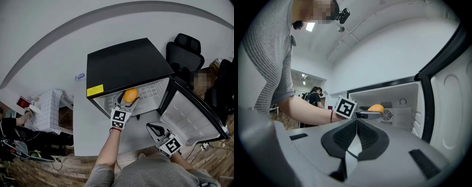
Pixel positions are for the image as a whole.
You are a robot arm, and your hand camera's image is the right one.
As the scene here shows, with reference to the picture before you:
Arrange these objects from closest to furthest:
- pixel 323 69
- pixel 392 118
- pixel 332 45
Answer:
pixel 392 118 < pixel 332 45 < pixel 323 69

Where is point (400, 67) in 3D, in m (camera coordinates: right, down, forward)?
(0.667, -0.367, 0.646)

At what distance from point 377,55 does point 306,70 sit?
2.441 meters

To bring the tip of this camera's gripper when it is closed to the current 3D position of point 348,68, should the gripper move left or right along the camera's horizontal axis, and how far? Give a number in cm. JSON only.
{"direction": "left", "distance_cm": 23.2}

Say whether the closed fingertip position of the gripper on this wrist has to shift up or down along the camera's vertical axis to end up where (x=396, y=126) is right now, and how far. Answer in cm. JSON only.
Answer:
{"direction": "down", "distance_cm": 19.3}

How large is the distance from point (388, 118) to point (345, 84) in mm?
1404

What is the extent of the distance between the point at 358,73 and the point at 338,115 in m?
1.209

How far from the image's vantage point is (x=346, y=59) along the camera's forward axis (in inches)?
71.04

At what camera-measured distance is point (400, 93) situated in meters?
0.251

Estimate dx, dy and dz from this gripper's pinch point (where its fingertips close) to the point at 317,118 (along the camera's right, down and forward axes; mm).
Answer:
(-134, 46, 61)

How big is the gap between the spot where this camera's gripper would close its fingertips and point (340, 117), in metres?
0.101

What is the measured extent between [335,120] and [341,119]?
24 mm

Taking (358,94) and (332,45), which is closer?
(358,94)

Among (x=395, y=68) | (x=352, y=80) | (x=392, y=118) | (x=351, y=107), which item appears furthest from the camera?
(x=352, y=80)

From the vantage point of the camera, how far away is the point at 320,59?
2008 millimetres

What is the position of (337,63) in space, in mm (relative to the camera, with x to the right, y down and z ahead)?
(-814, -1309, 2285)

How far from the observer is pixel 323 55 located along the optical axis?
82.26 inches

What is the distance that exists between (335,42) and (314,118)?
2.491 metres

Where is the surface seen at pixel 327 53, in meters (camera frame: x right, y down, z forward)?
(-1.315, -1.767, 2.086)

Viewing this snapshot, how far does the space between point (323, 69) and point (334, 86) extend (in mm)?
965

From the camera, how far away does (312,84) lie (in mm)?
3604

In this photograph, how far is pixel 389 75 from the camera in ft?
2.523

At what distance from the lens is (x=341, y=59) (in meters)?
2.114

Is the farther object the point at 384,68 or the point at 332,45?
the point at 332,45

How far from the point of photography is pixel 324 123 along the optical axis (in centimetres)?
17.6

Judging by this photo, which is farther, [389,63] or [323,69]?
[323,69]

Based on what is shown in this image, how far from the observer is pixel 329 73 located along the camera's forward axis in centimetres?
235.4
